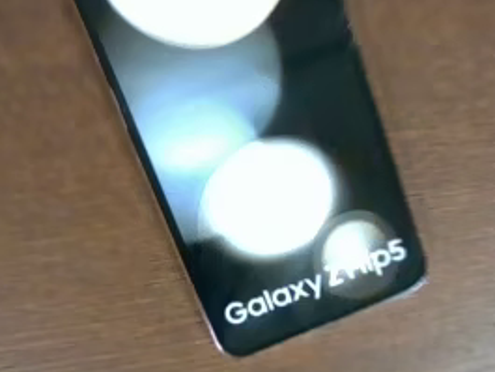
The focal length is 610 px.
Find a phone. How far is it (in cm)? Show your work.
Location: (208, 0)
Edge pixels: (135, 144), (359, 55)
Size in the image = √((359 − 135)² + (144 − 55)²) = 241 px
True size ≈ 7.4 cm
Distance = focal length × true size / size in the image = 610 × 7.4 / 241 = 18.7 cm
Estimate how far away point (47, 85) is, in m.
0.18
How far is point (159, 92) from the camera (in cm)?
18.2
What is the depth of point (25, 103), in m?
0.18
